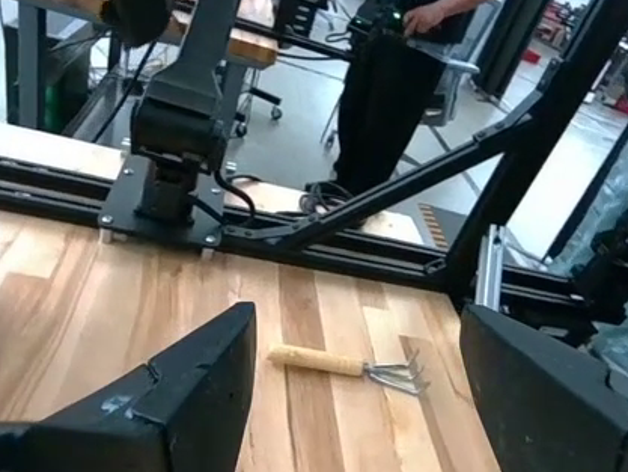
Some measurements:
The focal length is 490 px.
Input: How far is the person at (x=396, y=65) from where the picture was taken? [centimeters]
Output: I'd say 169.8 centimeters.
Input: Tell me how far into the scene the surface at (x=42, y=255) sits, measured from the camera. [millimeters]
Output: Around 472 millimeters.
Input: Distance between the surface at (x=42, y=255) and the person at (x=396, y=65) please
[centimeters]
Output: It comes to 147.4 centimeters.
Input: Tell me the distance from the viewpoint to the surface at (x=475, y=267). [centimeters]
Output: 61.1 centimeters or so.
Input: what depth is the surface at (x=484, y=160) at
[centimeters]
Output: Roughly 53.3 centimeters.
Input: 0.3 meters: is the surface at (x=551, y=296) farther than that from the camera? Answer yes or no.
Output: yes
